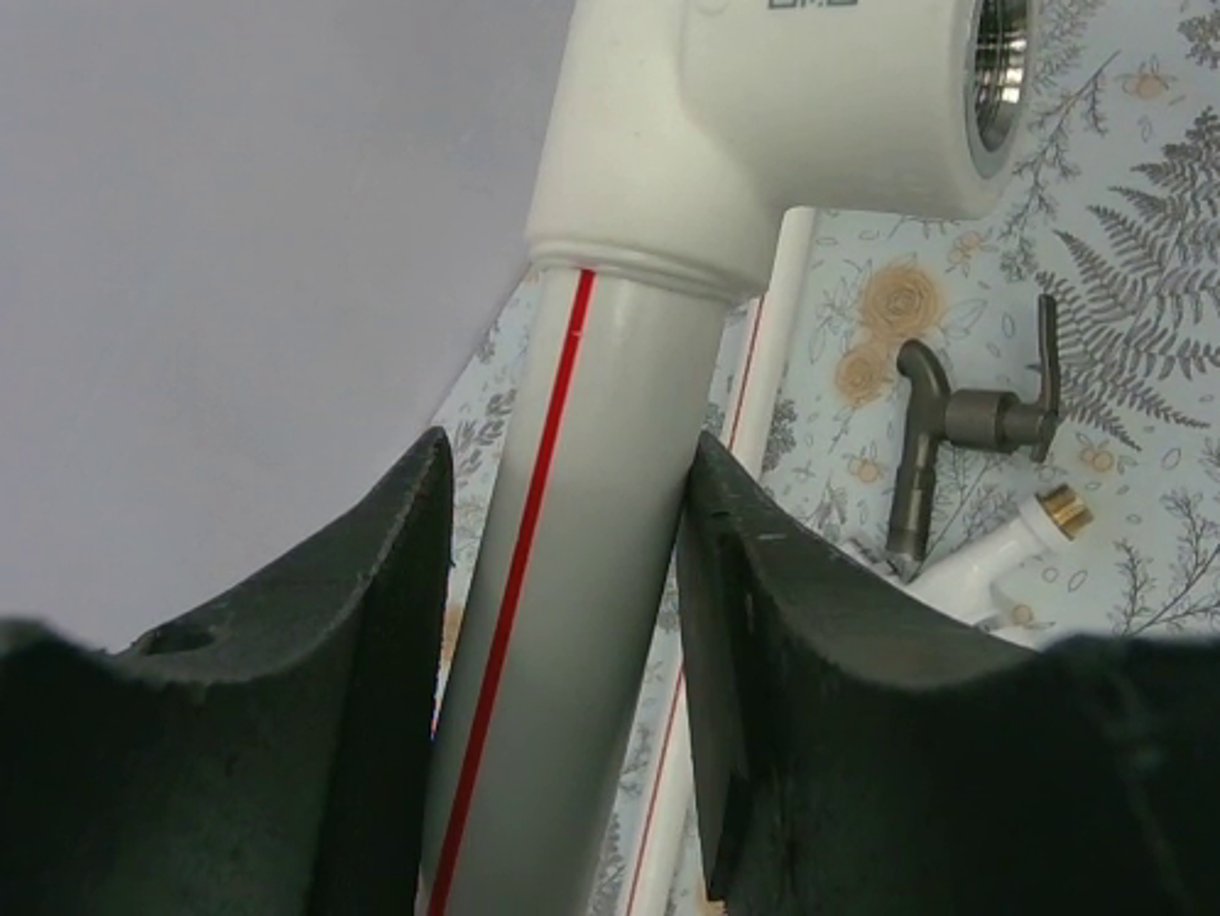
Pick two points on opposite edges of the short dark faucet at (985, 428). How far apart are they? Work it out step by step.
Actual size: about 6.7 cm
Edges: (906, 424), (1055, 433)
Apparent size = sqrt((1055 - 906)^2 + (433 - 424)^2) = 149 px
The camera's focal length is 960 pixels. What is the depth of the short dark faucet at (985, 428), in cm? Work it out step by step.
Depth = focal length * actual size / apparent size = 960 * 6.7 / 149 = 43.2 cm
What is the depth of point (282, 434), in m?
0.629
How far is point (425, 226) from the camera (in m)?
0.608
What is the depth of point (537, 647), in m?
0.122
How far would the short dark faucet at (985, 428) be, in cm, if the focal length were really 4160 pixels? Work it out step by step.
Depth = focal length * actual size / apparent size = 4160 * 6.7 / 149 = 187.1 cm
